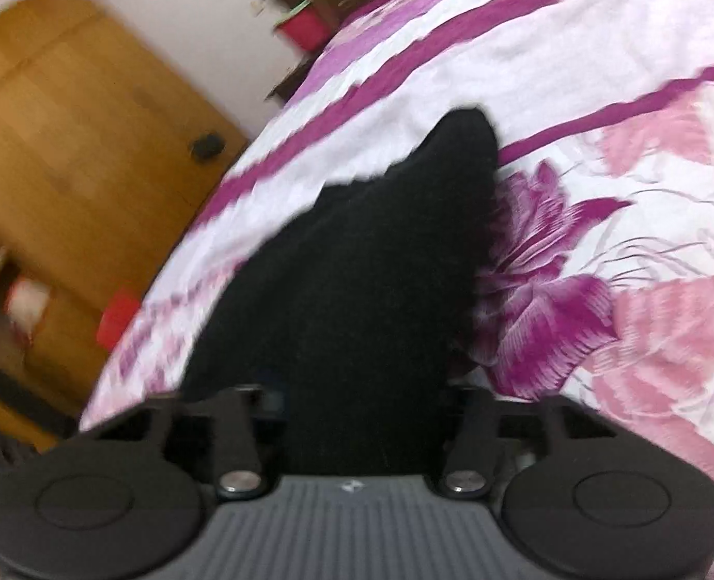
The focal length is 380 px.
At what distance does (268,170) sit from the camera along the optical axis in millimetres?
614

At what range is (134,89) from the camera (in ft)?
6.201

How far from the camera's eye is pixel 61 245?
148.8 cm

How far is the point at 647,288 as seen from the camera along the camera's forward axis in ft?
0.337

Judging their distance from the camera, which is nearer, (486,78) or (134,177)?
(486,78)

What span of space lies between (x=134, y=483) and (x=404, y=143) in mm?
285

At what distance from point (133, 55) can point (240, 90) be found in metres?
0.825

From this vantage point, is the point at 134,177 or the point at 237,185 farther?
the point at 134,177

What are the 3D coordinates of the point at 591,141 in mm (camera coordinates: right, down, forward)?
(115, -72, 153)

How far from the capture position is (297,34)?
5.367ft

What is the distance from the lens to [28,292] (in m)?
1.372

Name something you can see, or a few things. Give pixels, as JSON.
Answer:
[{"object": "garment", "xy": [374, 295]}]

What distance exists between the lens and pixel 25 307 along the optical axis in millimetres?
1356

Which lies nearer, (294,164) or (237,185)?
(294,164)

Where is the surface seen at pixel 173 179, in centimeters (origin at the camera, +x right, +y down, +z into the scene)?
(-108.9, -64.7, 203.4)

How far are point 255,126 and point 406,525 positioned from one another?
2.807m

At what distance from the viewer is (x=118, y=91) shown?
1.795 meters

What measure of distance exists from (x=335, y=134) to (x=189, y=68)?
2518mm
